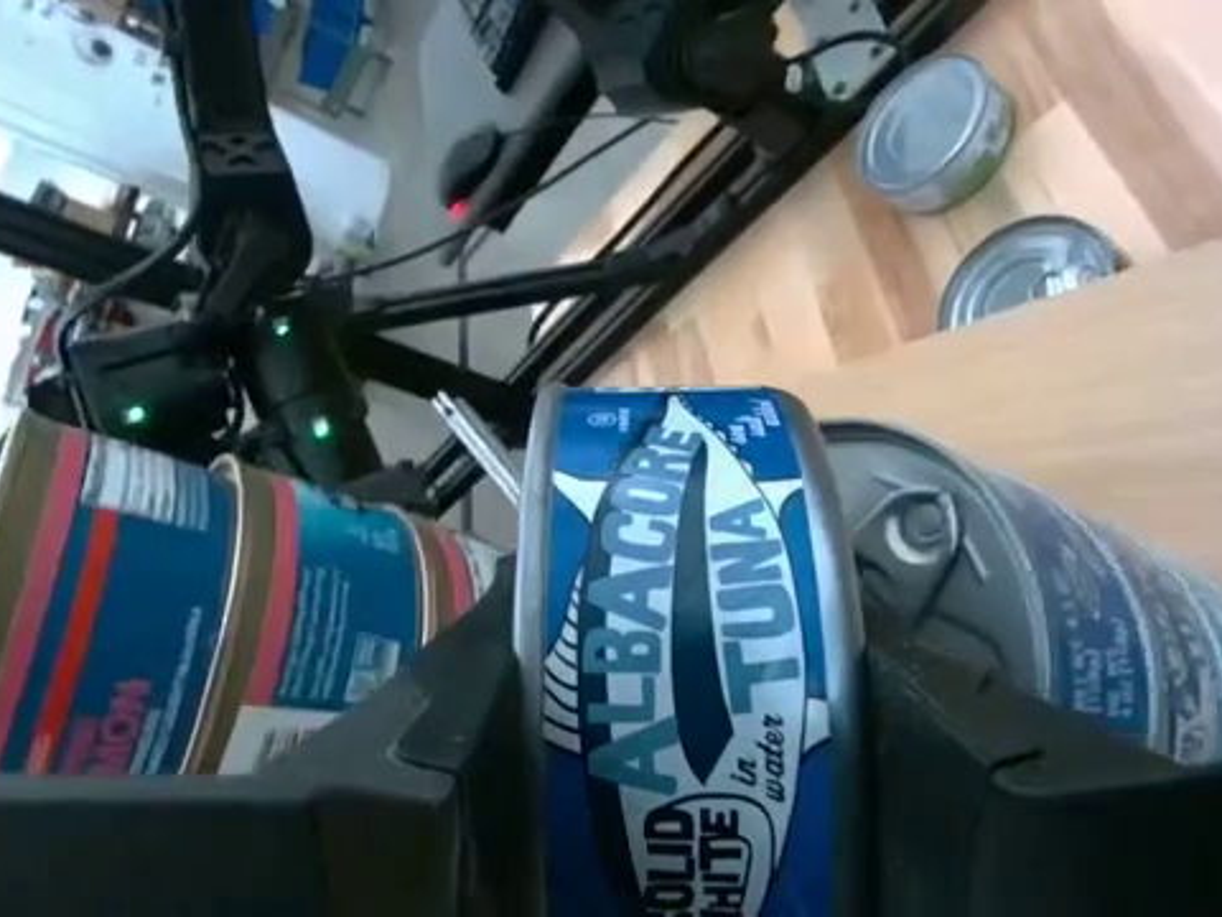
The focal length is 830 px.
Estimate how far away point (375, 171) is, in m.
4.686
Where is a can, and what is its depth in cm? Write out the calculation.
Pixel: (688, 615)
Opposite edges: (518, 653), (861, 648)
Size in pixels = sqrt((861 - 518)^2 + (653 - 648)^2) = 343 px
Actual size: about 3.5 cm
Depth = focal length * actual size / size in pixels = 830 * 3.5 / 343 = 8.5 cm
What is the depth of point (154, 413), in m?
0.418
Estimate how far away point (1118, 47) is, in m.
0.421
